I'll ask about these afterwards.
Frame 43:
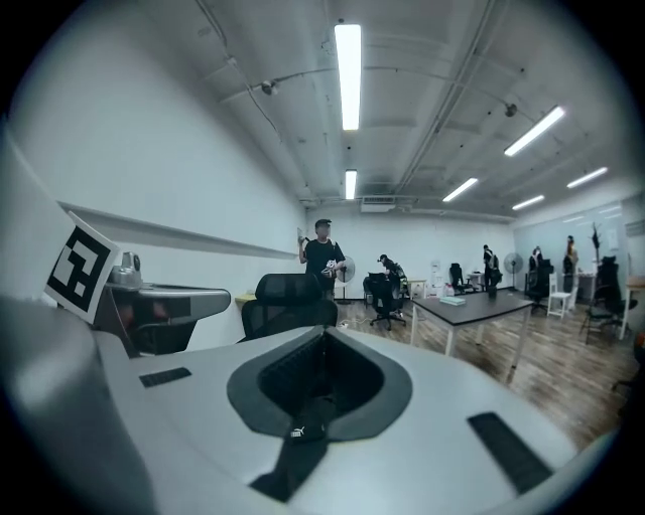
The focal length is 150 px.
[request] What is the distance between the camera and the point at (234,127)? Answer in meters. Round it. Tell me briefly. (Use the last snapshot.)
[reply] Estimated at 1.5 m.
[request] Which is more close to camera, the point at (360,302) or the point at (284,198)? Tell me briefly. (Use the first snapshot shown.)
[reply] The point at (284,198) sits closer.
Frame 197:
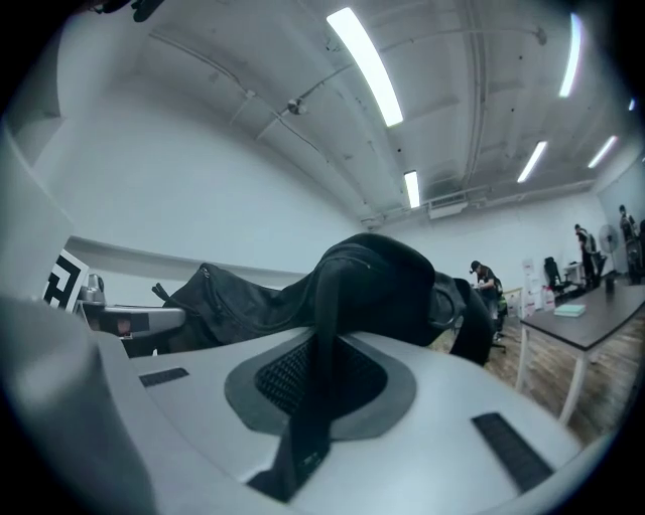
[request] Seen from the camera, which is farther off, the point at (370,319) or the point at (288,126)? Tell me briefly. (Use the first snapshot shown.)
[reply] The point at (370,319) is further.
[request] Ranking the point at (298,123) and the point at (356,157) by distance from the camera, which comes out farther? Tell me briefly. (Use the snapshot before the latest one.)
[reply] The point at (356,157) is farther.
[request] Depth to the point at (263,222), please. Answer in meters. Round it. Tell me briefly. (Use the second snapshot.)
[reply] 1.5 m, roughly.
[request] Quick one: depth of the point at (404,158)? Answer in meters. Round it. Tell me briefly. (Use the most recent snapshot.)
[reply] The camera is 2.2 m from the point at (404,158).
